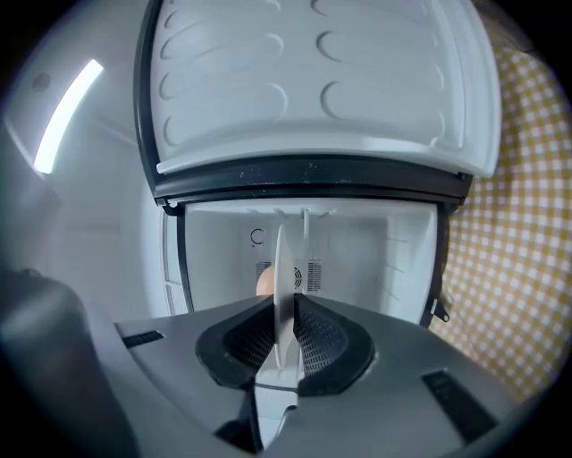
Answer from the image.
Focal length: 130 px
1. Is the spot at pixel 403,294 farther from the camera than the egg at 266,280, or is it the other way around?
spot at pixel 403,294
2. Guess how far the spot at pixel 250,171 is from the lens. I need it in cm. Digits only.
12.1
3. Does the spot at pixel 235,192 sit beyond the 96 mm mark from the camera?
Yes
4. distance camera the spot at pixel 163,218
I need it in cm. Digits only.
108.9
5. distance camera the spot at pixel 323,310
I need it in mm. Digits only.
79
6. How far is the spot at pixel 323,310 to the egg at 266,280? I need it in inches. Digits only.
2.8
